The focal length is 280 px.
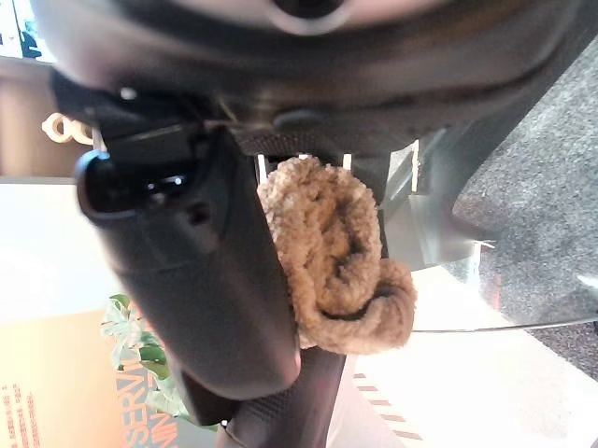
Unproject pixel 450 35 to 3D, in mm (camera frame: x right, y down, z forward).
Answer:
(21, -27, 39)

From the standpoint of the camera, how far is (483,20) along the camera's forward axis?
0.039m

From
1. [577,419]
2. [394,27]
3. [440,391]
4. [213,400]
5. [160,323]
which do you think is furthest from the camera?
[440,391]

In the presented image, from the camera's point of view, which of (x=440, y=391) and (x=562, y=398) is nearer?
(x=562, y=398)

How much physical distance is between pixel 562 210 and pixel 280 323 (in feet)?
2.002

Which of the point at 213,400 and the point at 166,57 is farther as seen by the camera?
the point at 213,400

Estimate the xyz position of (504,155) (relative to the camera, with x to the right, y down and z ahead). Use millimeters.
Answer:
(411, -152, 561)

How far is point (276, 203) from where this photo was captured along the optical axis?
81 mm

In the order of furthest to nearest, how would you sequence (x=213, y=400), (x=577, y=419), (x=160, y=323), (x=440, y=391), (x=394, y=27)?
1. (x=440, y=391)
2. (x=577, y=419)
3. (x=213, y=400)
4. (x=160, y=323)
5. (x=394, y=27)

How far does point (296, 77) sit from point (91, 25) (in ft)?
0.097

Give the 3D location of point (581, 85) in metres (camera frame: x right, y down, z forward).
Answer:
(0.461, -0.238, 0.449)

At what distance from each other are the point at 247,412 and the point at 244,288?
0.515 ft

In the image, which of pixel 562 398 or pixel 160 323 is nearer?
pixel 160 323

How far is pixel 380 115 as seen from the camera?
0.051 m

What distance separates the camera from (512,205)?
548 millimetres

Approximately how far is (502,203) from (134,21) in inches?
26.74

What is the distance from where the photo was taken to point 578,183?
17.99 inches

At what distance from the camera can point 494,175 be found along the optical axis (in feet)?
1.889

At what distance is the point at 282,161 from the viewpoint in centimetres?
8.8

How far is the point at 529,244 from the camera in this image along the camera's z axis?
0.522 m

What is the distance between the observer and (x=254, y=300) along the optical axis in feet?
0.216

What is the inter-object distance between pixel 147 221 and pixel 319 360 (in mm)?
141

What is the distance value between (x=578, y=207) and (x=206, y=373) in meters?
0.622
